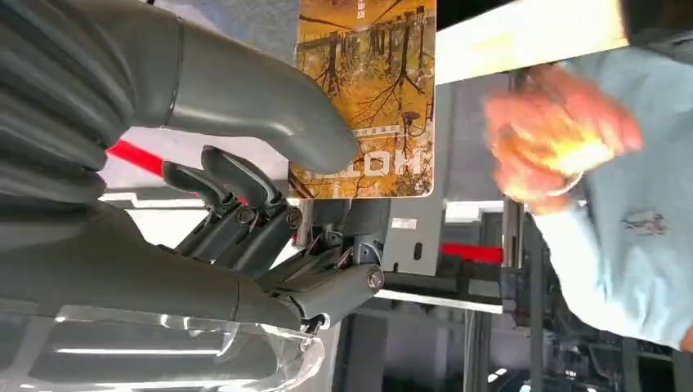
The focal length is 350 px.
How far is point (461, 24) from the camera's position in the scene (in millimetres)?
379

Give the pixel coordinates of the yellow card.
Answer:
(368,91)
